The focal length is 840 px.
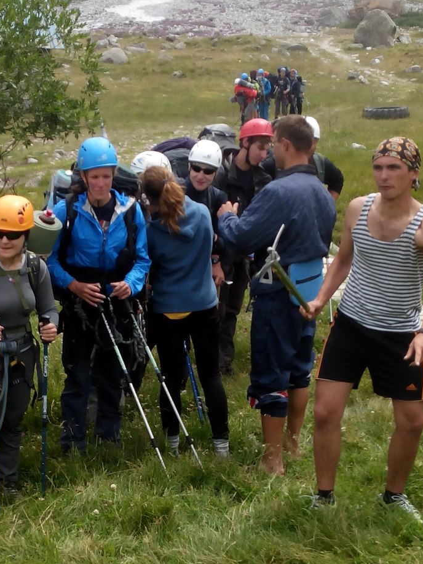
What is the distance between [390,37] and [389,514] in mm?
64837

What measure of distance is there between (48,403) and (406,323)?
3.89m

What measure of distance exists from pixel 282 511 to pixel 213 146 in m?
3.08

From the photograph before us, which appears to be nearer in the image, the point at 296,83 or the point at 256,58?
the point at 296,83

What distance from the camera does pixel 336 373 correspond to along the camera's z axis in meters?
5.39

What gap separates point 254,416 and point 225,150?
112 inches

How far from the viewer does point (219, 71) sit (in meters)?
50.8

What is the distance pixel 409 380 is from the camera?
17.0 ft

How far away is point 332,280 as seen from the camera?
5625mm

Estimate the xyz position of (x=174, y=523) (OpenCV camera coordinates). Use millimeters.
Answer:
(-243, 1609, 5457)

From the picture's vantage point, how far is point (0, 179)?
2227 cm

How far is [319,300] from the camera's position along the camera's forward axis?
5608 millimetres

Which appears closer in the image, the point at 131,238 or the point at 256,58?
the point at 131,238

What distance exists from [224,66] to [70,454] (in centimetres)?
4830

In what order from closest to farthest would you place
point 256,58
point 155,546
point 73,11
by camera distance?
point 155,546, point 73,11, point 256,58

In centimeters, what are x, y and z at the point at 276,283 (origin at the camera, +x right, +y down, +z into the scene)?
(46, 2, 597)

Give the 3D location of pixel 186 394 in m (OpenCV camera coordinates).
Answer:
(-0.24, 1.08, 7.92)

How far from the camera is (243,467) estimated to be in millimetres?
6337

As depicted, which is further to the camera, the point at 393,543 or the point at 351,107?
the point at 351,107

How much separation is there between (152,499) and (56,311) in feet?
4.87

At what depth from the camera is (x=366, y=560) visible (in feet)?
16.4

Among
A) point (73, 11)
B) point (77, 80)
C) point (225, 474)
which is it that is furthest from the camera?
point (77, 80)

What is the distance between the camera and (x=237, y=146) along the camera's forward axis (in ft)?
29.6
